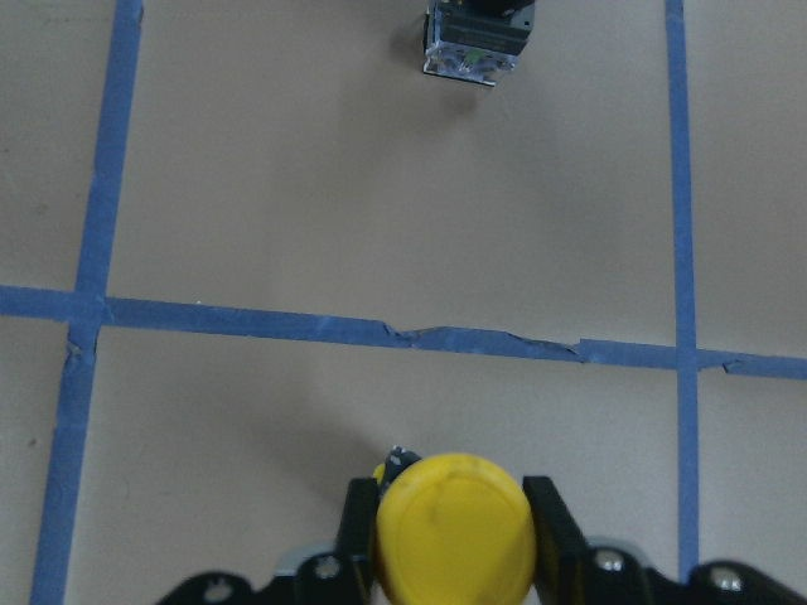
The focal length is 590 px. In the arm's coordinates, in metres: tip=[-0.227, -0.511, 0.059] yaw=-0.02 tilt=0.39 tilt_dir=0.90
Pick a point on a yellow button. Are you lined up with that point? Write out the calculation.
Yellow button: pixel (453, 535)
Going straight down, the gripper lands at: (449, 513)
Offset right in the picture ≈ -0.007 m
Offset up in the picture ≈ -0.002 m
Picture right, in the arm's axes = (cos(yaw), sin(yaw)) = (cos(-0.02), sin(-0.02)) = (1.000, -0.020)
Picture up, in the arm's axes = (-sin(yaw), cos(yaw)) = (0.020, 1.000)
Move = offset right * picture right + offset up * picture up = -0.007 * (1.000, -0.020) + (-0.002) * (0.020, 1.000) = (-0.007, -0.002) m
New position = tip + move = (-0.227, -0.511) + (-0.007, -0.002) = (-0.234, -0.513) m
Length of the move = sqrt((-0.007)^2 + (-0.002)^2) = 0.007 m
Lined up (within 0.02 m)? 0.007 < 0.02, so yes
